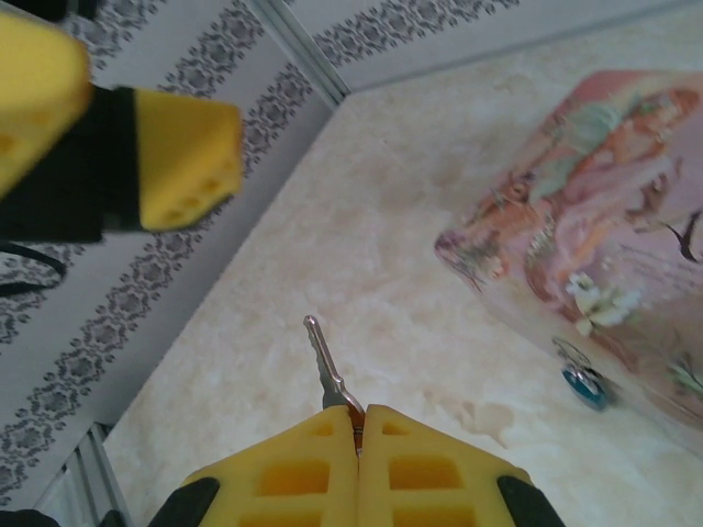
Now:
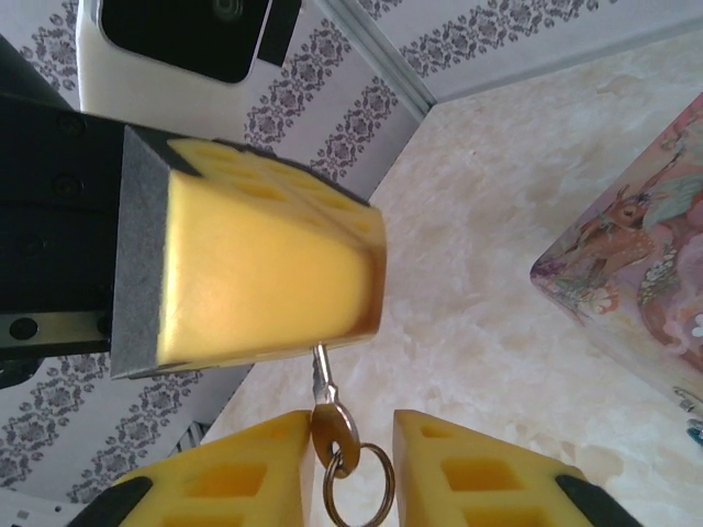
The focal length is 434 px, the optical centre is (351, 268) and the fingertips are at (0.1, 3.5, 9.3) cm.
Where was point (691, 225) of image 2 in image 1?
[566, 199]
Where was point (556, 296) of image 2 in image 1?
[456, 266]
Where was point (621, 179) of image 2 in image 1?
[512, 162]
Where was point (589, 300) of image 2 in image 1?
[484, 267]
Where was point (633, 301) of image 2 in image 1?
[520, 266]
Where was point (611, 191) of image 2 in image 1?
[503, 171]
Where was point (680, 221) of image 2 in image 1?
[558, 196]
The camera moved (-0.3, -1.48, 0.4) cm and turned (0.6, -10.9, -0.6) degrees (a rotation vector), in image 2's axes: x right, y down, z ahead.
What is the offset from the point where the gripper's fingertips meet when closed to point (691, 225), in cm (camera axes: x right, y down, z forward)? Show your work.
In image 1: (566, 199)
Lens distortion: small
Without the rotation = (566, 199) rotated by (-0.6, 10.9, 0.6) degrees = (681, 198)
Shift in y = 198 - 225 = -27 px
Pixels from centre = 198 - 268 = -70 px
Depth = (focal length · move down - pixels from centre · move ahead) / shift = (434 · (-1.48) - (-70) · 0.4) / (-27) = (-642.32 - (-28)) / (-27) = -614.32 / (-27) = 22.8 cm
Right of the camera ≈ 18.2 cm
Down from the camera ≈ -2.3 cm
From the fingertips = (right, down, depth) - fingertips = (18.2, -2.3, 22.8) - (0.1, 3.5, 9.3) = (18.1, -5.8, 13.5) cm
Between the fingers? no
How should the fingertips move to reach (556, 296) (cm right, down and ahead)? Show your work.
In image 1: (456, 266)
Lens distortion: small
Without the rotation = (456, 266) rotated by (-0.6, 10.9, 0.6) degrees = (549, 272)
Shift in y = 272 - 296 = -24 px
Pixels from centre = 272 - 268 = 4 px
Depth = (focal length · move down - pixels from centre · move ahead) / shift = (434 · (-1.48) - 4 · 0.4) / (-24) = (-642.32 - 1.6) / (-24) = -643.92 / (-24) = 26.8 cm
Right of the camera ≈ 12.8 cm
Down from the camera ≈ 1.8 cm
From the fingertips = (right, down, depth) - fingertips = (12.8, 1.8, 26.8) - (0.1, 3.5, 9.3) = (12.7, -1.7, 17.5) cm
Between the fingers? no
